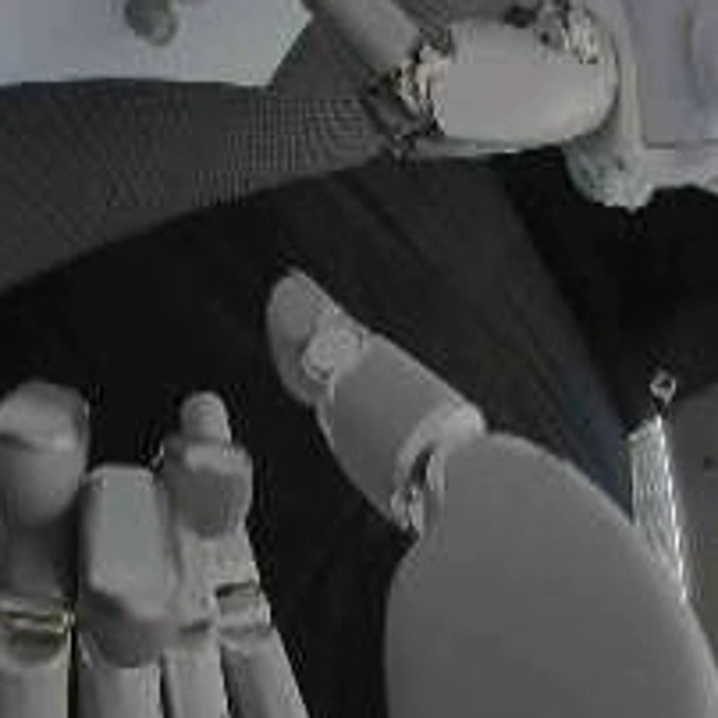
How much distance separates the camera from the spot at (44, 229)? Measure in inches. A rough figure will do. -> approx. 10in
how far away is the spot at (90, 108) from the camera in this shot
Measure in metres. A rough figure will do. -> approx. 0.23m
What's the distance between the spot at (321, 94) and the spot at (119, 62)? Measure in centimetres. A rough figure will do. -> approx. 28cm
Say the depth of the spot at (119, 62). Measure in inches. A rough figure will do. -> approx. 8in
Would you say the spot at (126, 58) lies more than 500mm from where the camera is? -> no
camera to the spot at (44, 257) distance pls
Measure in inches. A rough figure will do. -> approx. 11in
